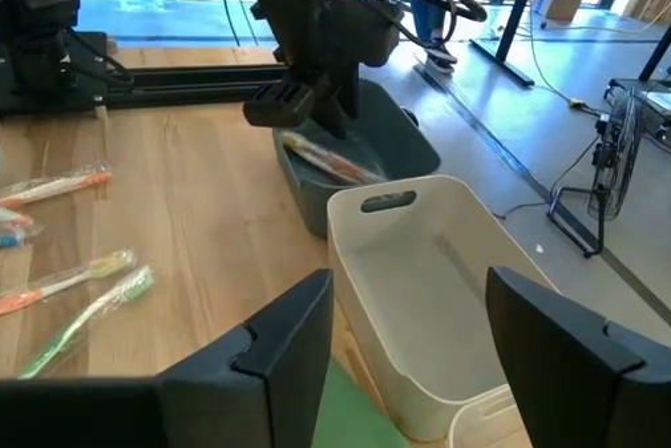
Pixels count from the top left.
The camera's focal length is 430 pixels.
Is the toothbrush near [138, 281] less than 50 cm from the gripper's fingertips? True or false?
True.
